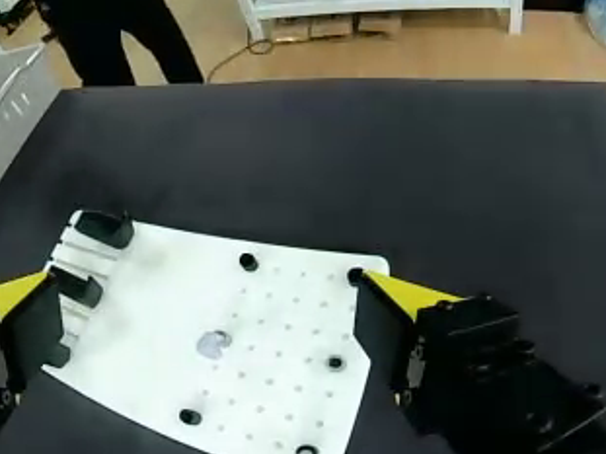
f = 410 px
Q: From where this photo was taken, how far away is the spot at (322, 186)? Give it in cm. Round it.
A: 33 centimeters
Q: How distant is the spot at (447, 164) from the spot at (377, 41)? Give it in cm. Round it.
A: 142 centimeters
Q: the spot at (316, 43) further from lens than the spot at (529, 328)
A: yes
